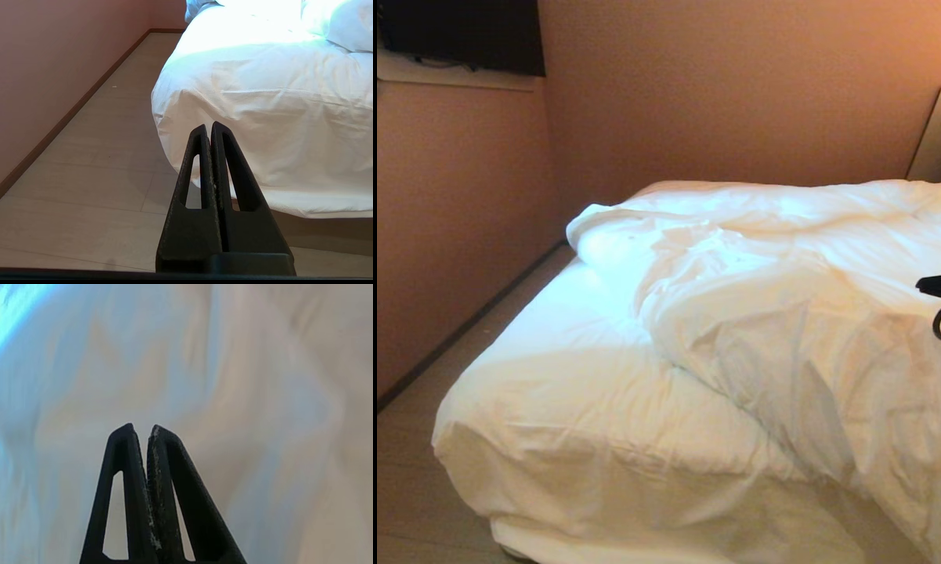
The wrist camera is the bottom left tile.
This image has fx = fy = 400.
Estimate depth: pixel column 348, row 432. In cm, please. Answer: 26.5 cm
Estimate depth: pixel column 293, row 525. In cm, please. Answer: 26.5 cm
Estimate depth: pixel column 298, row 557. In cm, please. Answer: 25.8 cm
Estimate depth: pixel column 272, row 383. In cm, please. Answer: 31.0 cm
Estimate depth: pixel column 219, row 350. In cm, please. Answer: 33.4 cm
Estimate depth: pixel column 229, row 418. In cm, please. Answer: 31.7 cm
